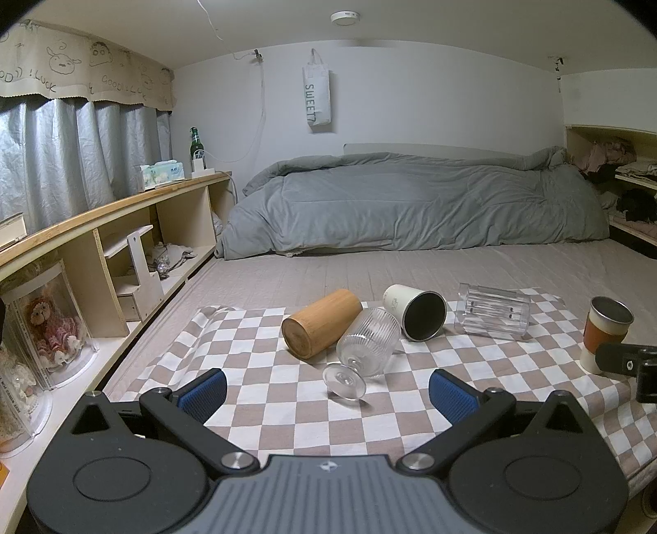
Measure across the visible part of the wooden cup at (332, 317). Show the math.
Actual size ~ 13.5 cm
Edge pixels: (287, 344), (360, 302)
Apparent size = sqrt((360 - 287)**2 + (344 - 302)**2) = 84 px
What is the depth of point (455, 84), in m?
1.194
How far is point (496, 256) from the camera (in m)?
1.019
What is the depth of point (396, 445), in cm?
30.6
